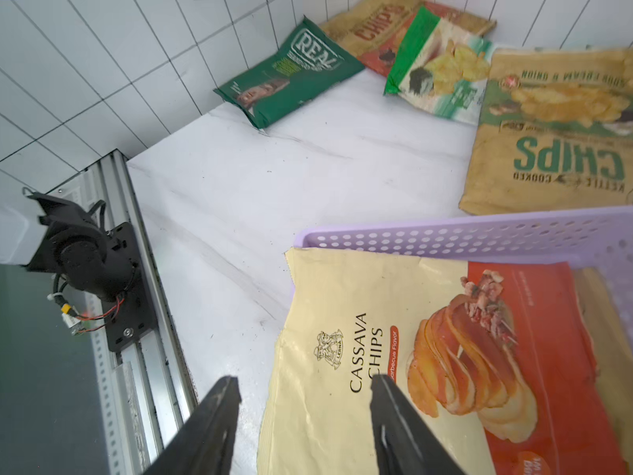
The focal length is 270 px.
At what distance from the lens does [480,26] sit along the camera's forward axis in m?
0.516

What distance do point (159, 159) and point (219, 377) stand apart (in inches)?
16.55

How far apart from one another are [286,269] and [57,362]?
35.2 cm

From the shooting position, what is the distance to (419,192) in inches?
15.76

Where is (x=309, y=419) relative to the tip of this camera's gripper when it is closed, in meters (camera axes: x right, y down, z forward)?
(-0.002, 0.091, 0.126)

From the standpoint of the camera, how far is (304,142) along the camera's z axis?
48.4cm

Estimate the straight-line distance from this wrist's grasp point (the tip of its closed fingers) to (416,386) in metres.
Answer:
0.196

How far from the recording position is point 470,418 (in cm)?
23.4

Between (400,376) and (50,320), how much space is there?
0.518m

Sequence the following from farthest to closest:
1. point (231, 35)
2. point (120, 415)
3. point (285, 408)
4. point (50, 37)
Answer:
point (231, 35), point (50, 37), point (120, 415), point (285, 408)

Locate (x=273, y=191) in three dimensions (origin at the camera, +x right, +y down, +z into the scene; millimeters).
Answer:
(-74, -72, 444)

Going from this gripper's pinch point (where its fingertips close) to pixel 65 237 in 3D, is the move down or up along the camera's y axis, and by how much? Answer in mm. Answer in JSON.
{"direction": "up", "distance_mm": 51}

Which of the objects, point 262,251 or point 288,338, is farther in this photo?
point 262,251

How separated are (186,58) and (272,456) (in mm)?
630

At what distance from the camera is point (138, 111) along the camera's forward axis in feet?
1.754

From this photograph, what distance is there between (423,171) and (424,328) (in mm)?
240

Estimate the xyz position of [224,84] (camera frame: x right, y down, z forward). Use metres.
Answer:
(-0.209, -0.320, 0.590)

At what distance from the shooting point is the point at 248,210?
435mm

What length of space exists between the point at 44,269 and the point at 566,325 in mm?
545

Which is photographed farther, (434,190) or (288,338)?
(434,190)

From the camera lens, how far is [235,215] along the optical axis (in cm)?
43.5

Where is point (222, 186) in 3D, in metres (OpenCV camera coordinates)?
(-0.168, -0.085, 0.467)

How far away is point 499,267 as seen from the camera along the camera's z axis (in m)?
0.281

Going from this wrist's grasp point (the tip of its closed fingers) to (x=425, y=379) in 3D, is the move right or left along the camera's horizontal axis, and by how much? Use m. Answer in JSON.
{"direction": "right", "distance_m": 0.103}

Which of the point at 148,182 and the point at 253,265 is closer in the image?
the point at 253,265

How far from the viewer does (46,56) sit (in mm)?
407

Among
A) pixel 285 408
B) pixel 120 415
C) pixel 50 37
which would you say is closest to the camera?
pixel 285 408
